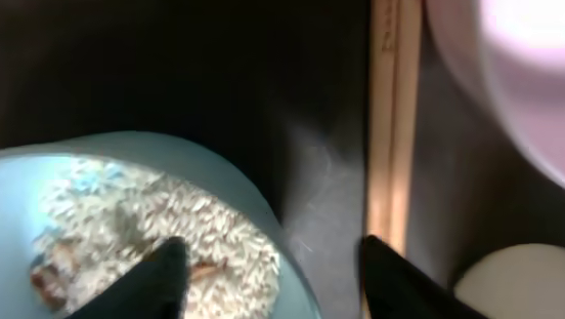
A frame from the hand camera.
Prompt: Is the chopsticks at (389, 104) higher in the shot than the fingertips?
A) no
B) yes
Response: B

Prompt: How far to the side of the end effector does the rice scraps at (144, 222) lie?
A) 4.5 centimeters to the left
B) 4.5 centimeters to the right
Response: A

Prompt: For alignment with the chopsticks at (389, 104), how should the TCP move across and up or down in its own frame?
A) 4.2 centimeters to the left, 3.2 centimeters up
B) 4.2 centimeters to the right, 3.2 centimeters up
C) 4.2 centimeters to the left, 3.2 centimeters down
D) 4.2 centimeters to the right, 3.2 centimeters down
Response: B

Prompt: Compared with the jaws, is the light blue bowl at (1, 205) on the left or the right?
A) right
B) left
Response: B

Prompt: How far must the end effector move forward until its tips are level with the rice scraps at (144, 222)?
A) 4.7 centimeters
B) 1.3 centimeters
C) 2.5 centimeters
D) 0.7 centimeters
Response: C

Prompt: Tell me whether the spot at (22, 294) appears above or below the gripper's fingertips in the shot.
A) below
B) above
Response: A

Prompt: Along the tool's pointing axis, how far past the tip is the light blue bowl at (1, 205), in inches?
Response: 0.5 inches.

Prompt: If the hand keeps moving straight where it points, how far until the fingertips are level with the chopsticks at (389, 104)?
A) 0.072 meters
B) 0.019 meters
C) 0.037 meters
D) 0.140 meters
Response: C

